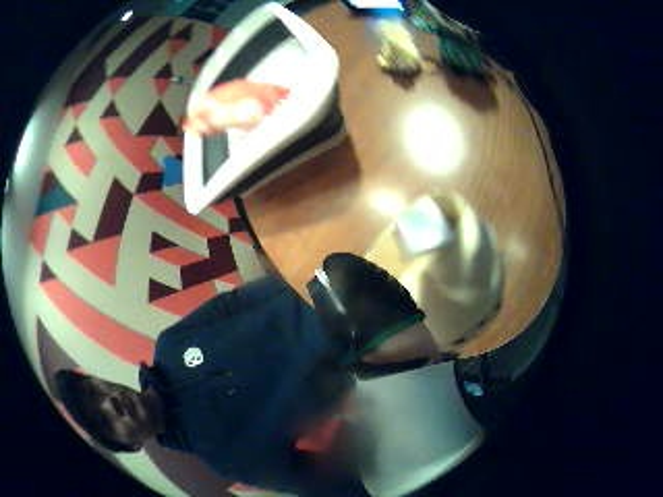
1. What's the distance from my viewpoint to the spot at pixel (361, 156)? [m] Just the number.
0.182
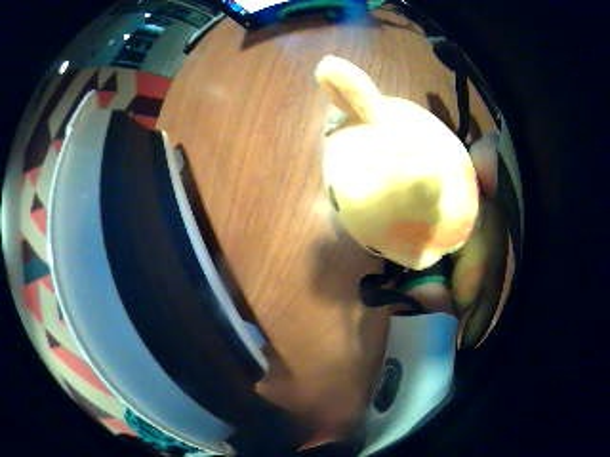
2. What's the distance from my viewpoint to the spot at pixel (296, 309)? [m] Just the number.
0.099
